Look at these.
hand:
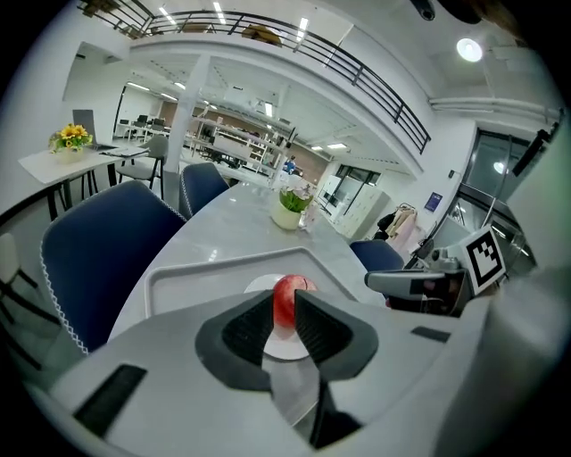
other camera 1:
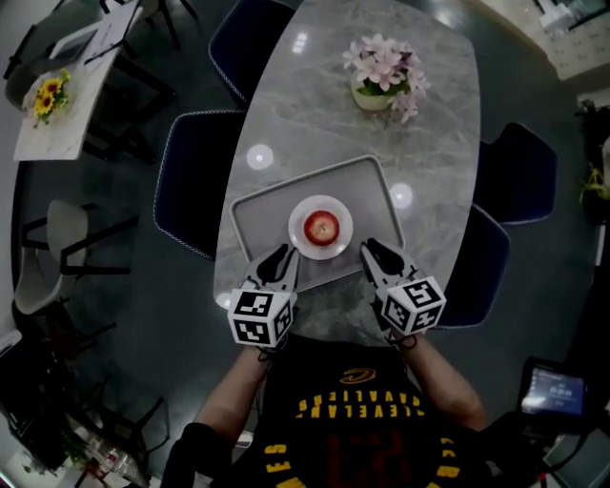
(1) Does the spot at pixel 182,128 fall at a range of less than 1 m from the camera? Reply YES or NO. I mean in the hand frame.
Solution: NO
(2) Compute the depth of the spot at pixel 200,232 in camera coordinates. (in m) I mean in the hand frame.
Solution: 0.310 m
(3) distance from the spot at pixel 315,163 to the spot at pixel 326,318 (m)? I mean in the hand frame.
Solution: 6.426 m
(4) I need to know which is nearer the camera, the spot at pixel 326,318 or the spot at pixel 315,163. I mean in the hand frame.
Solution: the spot at pixel 326,318
